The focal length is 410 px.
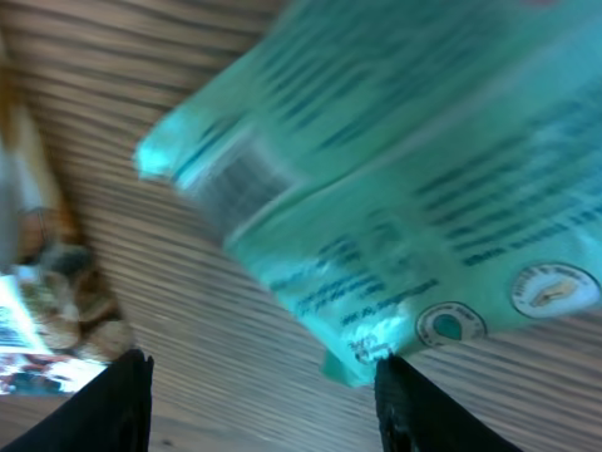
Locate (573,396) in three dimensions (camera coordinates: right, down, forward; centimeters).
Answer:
(6.9, 4.3, 10.7)

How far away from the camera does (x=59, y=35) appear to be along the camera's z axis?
0.097m

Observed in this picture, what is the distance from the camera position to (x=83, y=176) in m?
0.115

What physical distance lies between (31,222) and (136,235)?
1.09 inches

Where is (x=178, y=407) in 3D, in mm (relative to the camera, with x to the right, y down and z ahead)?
(-47, 70, 154)

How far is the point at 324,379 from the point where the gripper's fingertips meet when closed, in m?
0.037

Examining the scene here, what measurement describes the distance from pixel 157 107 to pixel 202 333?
0.073 metres

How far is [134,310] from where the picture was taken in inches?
5.33

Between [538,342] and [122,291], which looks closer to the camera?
[538,342]

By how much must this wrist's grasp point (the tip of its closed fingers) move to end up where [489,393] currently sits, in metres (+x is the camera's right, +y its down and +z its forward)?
(0.057, 0.011, 0.018)

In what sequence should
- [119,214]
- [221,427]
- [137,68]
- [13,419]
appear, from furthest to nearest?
1. [13,419]
2. [221,427]
3. [119,214]
4. [137,68]

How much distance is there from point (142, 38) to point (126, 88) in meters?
0.013

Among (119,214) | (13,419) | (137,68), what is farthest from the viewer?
(13,419)

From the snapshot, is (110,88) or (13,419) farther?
(13,419)

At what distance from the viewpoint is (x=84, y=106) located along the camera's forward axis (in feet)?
0.341

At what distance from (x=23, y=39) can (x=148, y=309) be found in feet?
0.281

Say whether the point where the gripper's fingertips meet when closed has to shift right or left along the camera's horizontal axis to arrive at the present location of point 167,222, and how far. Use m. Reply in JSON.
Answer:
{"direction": "left", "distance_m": 0.032}

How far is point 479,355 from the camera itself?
108 mm

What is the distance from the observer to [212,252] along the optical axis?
0.378 ft

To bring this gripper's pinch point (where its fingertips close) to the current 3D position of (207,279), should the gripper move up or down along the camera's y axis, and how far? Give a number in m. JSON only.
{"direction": "up", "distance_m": 0.018}

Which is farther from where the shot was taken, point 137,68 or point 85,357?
point 85,357

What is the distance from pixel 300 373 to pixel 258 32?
0.098 m

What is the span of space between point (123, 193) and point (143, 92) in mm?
31

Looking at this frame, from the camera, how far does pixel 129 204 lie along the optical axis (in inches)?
4.53

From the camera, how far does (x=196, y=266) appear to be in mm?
119

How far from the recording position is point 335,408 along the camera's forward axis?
0.431ft

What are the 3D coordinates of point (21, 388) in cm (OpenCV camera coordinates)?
(-10.1, 5.9, 13.9)
